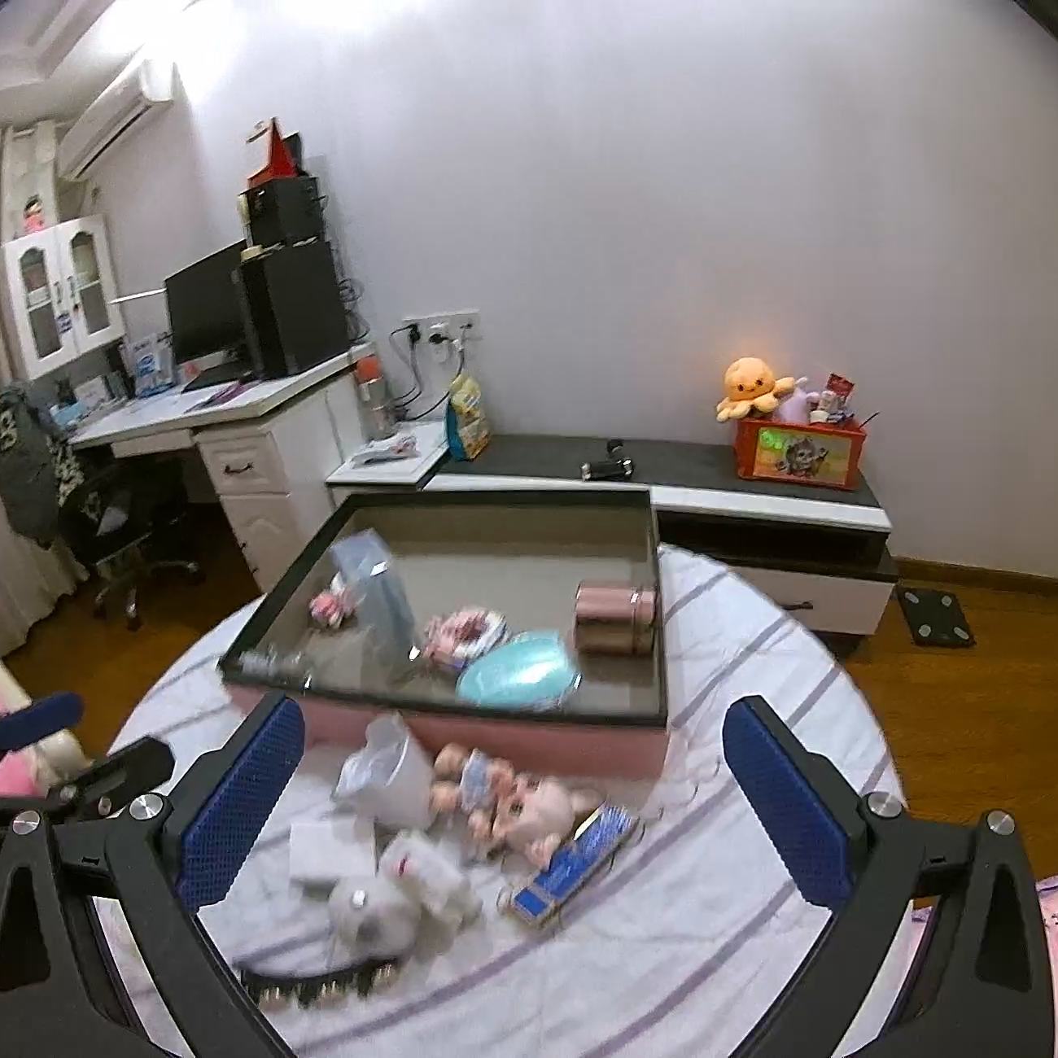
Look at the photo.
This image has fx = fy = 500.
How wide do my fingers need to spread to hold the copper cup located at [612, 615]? ~0.052 m
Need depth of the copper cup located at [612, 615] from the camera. ~0.317 m
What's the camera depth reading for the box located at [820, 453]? ~1.045 m
